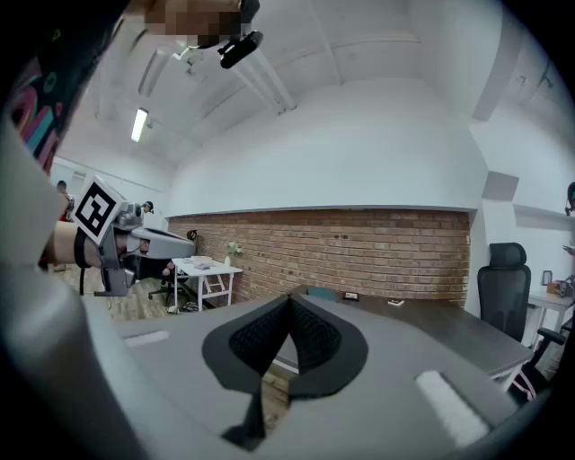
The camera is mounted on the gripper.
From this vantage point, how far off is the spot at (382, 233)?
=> around 0.89m
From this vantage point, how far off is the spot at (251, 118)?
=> around 1.78m
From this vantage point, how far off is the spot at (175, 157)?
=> around 3.04m
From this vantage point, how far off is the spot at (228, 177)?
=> around 1.69m
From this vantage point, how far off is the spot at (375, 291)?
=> around 0.84m
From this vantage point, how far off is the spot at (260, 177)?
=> around 1.38m
